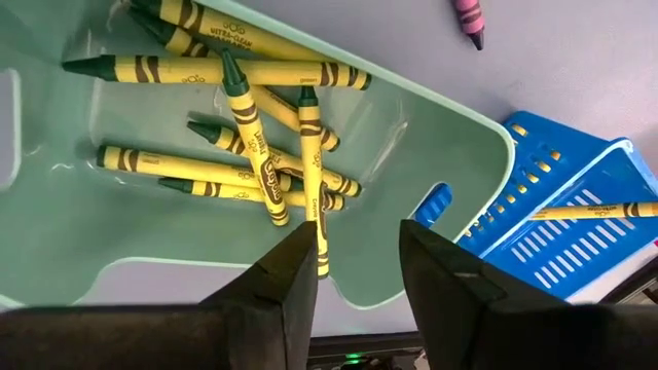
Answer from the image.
After a horizontal flip of the picture, would the pink crayon at x=469, y=16 sit further to the right or left than the yellow crayon at x=627, y=210?
Answer:
Right
If the photo were rotated a quarter turn counterclockwise, would the green tray at x=87, y=216 end up nearer the bottom or top?
Answer:
Bottom
If I exchange the positions of the pink crayon at x=469, y=16 and the yellow crayon at x=627, y=210, which way does the yellow crayon at x=627, y=210 travel in this photo, left or right?
Answer:
Left
